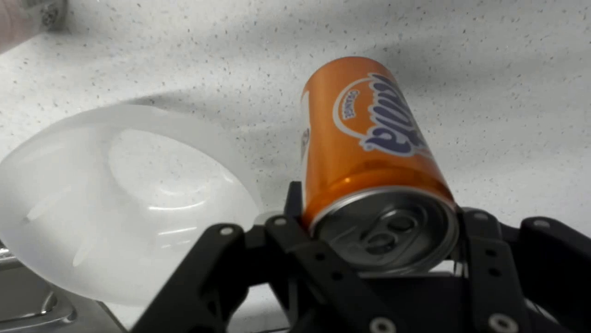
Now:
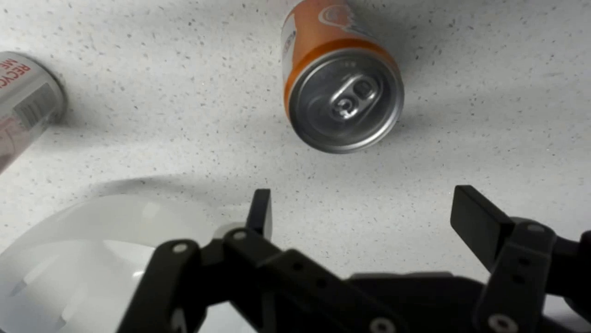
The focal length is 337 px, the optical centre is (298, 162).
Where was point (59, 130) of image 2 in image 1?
[61, 39]
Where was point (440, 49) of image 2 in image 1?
out of view
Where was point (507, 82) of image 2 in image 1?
out of view
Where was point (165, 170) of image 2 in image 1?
[174, 84]
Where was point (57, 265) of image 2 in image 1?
[70, 199]
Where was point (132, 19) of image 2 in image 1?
out of view
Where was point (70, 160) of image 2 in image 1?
[75, 77]
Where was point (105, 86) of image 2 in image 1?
out of view
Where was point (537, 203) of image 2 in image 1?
[574, 106]
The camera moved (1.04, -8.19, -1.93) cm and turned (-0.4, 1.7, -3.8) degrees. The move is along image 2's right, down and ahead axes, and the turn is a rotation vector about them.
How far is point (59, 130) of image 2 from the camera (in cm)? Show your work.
Same point in image 1: (61, 39)
Lens distortion: small
Without the rotation = (61, 39) rotated by (0.4, -1.7, 3.8) degrees = (54, 17)
Disparity in y = 17 - 130 = -113 px
Pixels from centre = 17 - 162 = -145 px
Depth = (focal length * move down - pixels from centre * move ahead) / disparity = (337 * (-8.19) - (-145) * (-1.93)) / (-113) = (-2760.03 - 279.85) / (-113) = -3039.88 / (-113) = 26.9 cm
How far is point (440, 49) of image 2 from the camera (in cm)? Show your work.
Same point in image 1: out of view, so can't triangulate
Depth ≈ 24.9 cm
